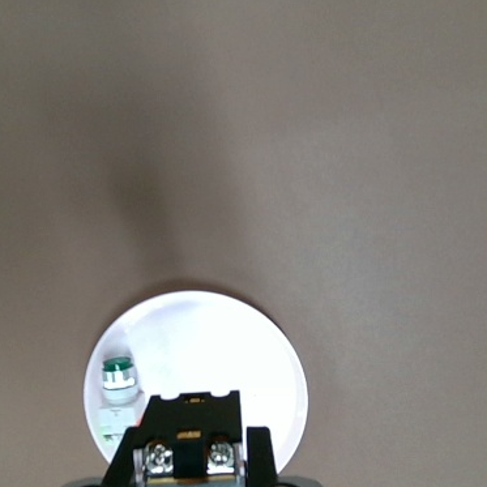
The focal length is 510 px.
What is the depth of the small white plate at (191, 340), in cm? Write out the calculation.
True size ≈ 18.0 cm
Edge pixels: (86, 372), (306, 383)
Size in pixels = √((306 − 86)² + (383 − 372)²) = 220 px
Depth = focal length × true size ÷ size in pixels = 510 × 18.0 ÷ 220 = 41.7 cm
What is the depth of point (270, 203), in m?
0.409
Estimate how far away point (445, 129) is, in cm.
39.5
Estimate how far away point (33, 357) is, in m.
0.435
